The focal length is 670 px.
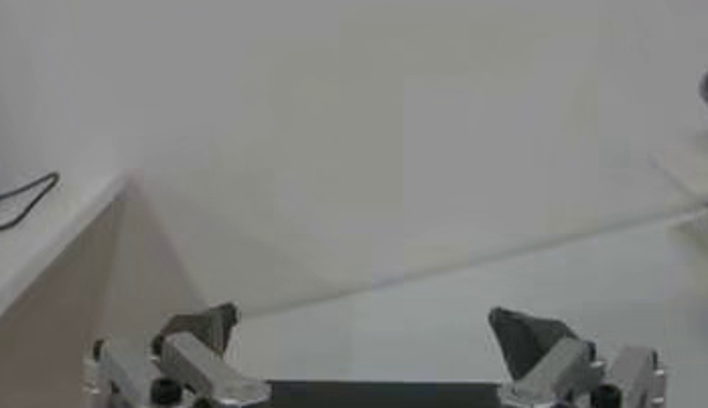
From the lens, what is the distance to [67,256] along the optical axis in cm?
76.5

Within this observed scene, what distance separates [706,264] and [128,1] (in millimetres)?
567

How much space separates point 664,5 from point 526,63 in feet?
0.486

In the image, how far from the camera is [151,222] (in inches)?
29.44

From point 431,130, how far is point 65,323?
0.482m

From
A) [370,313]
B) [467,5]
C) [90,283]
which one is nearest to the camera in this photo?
[467,5]

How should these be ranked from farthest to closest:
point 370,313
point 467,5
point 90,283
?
point 90,283 > point 370,313 > point 467,5

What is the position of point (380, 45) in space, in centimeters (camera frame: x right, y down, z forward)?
(2.7, -16.3, 67.8)

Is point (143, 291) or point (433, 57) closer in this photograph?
point (433, 57)

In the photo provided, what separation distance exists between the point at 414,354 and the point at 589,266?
0.670 ft

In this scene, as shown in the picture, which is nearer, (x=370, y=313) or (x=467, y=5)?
(x=467, y=5)

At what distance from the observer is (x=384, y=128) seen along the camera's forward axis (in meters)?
0.708

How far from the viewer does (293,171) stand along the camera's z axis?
725mm

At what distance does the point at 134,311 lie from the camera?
78.7 cm

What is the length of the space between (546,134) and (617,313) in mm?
202

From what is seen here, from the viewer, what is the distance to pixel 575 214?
0.739m

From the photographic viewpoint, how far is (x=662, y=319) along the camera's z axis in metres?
0.579

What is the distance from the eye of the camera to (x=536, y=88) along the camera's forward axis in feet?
2.274

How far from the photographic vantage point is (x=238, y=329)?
757 mm

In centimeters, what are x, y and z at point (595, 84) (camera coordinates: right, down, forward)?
(25.1, -12.5, 69.2)

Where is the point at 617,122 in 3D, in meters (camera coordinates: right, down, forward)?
(0.279, -0.086, 0.706)

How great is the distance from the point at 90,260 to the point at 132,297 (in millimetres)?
64

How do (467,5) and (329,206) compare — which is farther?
(329,206)
